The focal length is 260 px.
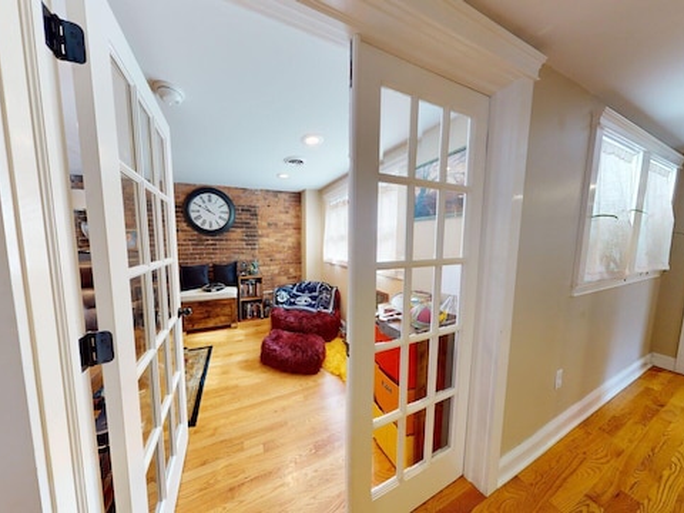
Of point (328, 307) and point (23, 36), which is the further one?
point (328, 307)

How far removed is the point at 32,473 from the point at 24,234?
41 centimetres

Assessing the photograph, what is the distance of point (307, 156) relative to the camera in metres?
2.40

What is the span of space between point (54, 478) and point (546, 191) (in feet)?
6.34

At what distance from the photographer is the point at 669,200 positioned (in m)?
2.49

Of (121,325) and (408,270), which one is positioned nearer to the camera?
(121,325)

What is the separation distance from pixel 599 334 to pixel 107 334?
2.66 m

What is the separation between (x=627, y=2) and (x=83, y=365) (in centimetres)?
191

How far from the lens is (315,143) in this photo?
2.08 metres

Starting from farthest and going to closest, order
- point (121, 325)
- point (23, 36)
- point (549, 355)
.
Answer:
point (549, 355), point (121, 325), point (23, 36)

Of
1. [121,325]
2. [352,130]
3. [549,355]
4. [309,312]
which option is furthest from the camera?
[309,312]

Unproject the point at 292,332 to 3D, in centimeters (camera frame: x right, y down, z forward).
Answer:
(-59, 83, 276)

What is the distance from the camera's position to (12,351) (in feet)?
1.11

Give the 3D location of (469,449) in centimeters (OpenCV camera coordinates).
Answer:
(59, 95, 138)

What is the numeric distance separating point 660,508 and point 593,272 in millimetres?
1103

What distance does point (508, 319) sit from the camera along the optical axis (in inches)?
50.4

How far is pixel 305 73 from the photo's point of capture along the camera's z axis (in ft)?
3.98

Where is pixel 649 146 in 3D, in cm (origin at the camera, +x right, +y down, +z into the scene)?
(204, -76, 212)

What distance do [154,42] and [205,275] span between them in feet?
10.4

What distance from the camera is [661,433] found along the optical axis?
1.92m

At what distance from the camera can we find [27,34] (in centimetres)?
37

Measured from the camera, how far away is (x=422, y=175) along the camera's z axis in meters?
1.31

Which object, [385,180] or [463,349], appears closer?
[385,180]
